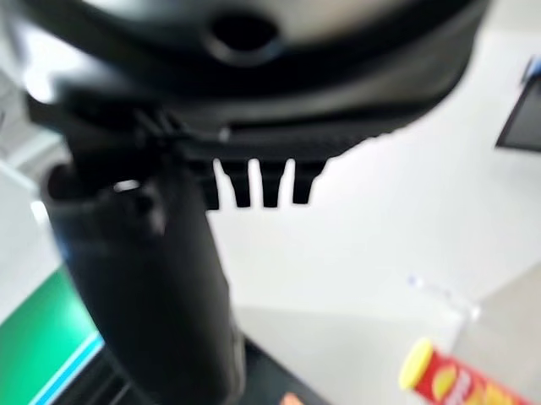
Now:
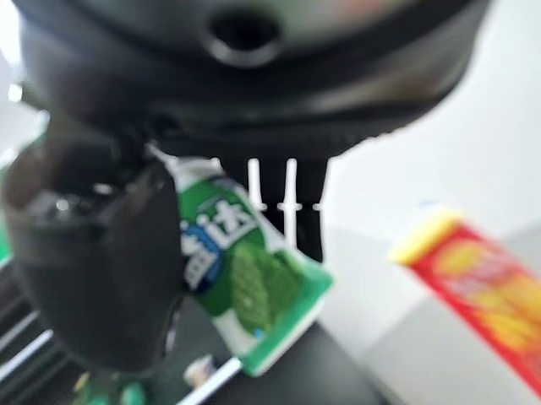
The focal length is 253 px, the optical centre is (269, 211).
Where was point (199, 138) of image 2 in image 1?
on the gripper
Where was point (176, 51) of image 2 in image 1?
on the gripper
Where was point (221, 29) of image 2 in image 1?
on the gripper
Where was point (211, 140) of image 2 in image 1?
on the gripper
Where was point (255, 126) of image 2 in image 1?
on the gripper
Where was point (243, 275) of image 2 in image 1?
out of view
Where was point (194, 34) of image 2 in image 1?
on the gripper
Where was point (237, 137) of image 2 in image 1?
on the gripper
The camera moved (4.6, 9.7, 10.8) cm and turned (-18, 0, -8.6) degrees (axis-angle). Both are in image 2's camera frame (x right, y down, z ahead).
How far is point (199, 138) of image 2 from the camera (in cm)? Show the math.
Match in image 1: it moves with the camera, so can't triangulate
Estimated depth: about 7.0 cm
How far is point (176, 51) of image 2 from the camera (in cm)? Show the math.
Match in image 1: it moves with the camera, so can't triangulate
Estimated depth: about 5.1 cm
